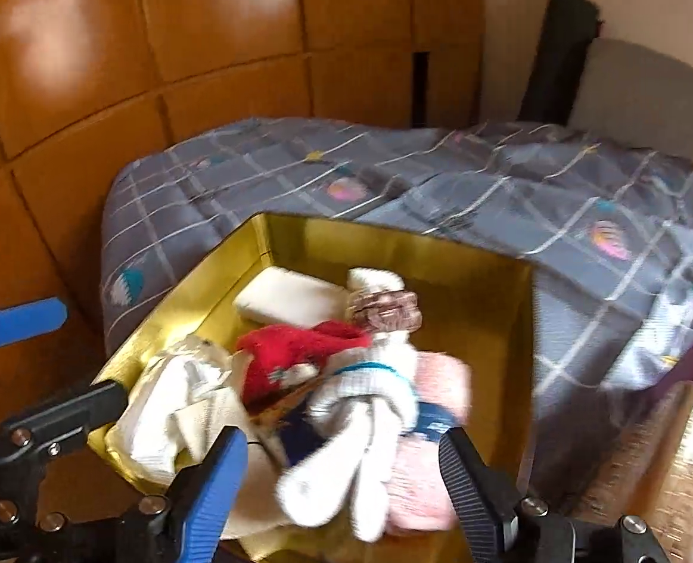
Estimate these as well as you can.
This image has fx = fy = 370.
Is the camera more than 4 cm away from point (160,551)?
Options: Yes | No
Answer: Yes
